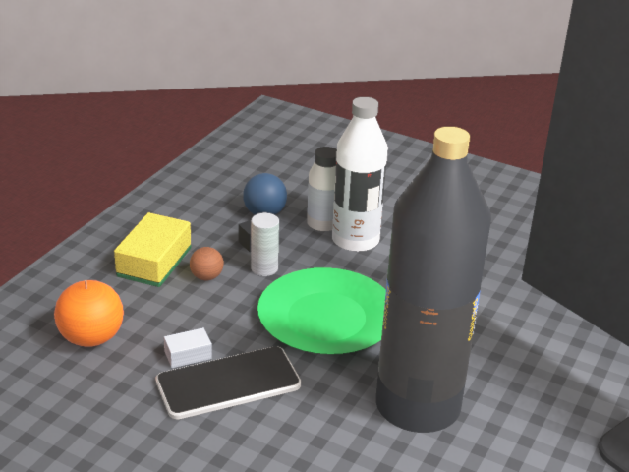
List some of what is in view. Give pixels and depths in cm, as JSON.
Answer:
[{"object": "phone", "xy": [227, 382], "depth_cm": 107.1}, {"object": "plate", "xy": [323, 310], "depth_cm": 118.3}]

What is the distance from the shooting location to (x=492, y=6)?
373.5 cm

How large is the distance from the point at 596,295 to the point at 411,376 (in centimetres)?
21.4

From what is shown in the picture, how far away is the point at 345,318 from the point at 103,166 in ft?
7.208

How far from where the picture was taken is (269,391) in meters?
1.062

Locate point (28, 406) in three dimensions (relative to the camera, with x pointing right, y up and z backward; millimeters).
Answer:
(-286, -171, -1042)

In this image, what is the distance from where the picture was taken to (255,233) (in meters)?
1.209

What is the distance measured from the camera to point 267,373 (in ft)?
3.557

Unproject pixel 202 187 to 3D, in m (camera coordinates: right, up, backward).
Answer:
(-0.150, 0.066, -1.401)

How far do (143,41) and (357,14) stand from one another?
29.54 inches

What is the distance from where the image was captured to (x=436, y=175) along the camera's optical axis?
0.899 meters

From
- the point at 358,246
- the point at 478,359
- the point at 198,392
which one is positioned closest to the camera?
the point at 198,392

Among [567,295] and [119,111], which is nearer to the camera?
[567,295]

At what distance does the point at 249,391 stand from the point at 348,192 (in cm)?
30.2

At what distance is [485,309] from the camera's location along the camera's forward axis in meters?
1.202

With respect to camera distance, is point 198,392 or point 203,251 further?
point 203,251

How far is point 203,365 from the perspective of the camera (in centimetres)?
109.1

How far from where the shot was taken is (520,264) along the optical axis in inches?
50.39
